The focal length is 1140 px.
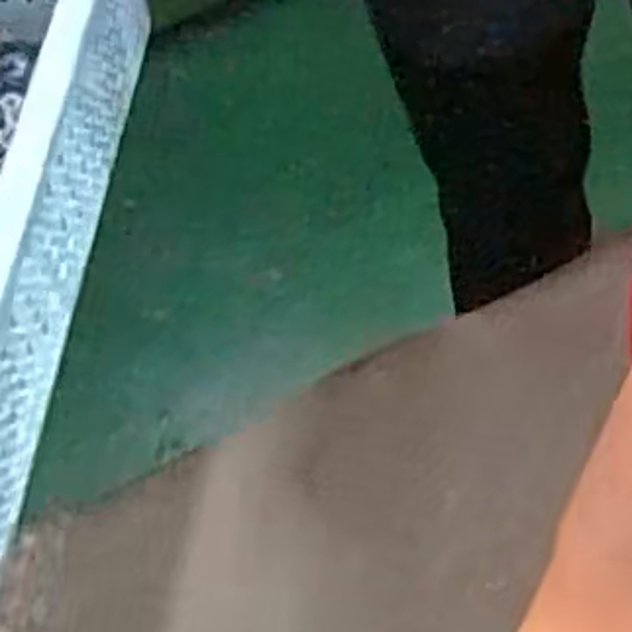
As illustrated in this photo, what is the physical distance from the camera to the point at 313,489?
1.729 ft

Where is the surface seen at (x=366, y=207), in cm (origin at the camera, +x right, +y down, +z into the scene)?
(6.2, -13.5, 140.1)

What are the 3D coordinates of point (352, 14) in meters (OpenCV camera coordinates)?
(0.049, -0.404, 1.505)

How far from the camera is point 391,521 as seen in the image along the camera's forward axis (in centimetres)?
51.4

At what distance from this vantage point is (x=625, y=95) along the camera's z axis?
0.713 metres

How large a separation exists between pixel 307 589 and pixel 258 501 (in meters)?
0.046

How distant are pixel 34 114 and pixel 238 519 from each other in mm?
216

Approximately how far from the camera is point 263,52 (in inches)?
60.60

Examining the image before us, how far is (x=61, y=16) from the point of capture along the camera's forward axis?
40.8 cm

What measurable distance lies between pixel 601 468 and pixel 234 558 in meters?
0.258

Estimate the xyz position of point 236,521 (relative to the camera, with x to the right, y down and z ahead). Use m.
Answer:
(-0.035, 0.091, 0.521)

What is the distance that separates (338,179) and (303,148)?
0.066m

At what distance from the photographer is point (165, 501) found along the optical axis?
52.9 cm

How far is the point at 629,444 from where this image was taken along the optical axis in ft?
0.909

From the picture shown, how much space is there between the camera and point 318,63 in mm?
1501

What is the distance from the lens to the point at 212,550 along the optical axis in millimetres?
516

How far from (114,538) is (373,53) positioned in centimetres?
109.7

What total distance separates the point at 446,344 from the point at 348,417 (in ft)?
0.195
